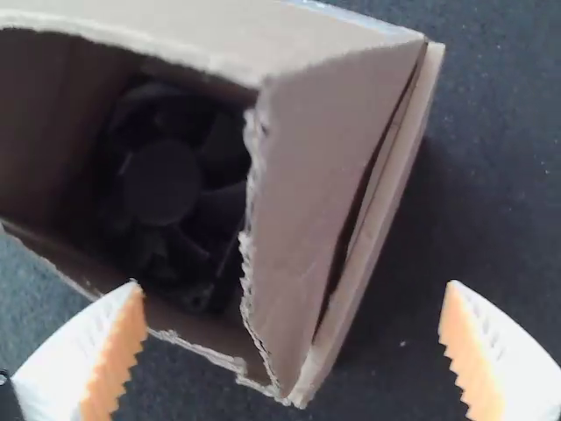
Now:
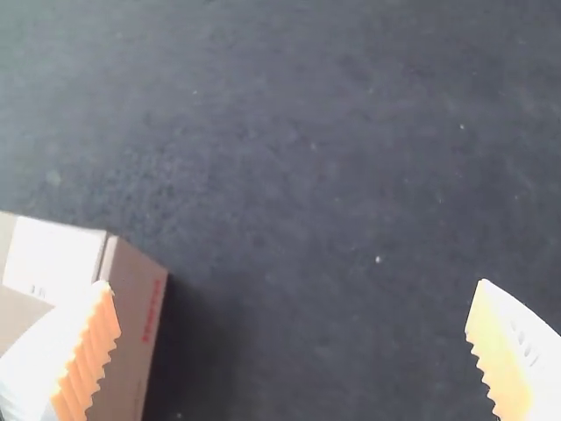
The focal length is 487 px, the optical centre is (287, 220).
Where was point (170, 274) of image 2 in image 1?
[426, 137]
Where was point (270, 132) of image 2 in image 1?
[544, 11]
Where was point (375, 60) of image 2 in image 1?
out of view
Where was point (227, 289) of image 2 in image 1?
[500, 174]
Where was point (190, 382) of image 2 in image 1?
[432, 293]
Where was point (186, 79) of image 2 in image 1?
out of view
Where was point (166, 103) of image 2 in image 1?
out of view
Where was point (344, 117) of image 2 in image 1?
out of view
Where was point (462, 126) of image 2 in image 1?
out of view
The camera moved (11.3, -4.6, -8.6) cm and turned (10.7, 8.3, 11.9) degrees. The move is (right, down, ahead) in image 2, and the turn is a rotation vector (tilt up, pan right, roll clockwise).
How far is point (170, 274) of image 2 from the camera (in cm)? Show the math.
In image 1: (426, 137)
Lens distortion: too large to triangulate
Estimated depth ≈ 33.3 cm
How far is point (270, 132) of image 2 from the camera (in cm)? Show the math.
In image 1: (544, 11)
Lens distortion: too large to triangulate
Estimated depth ≈ 36.2 cm
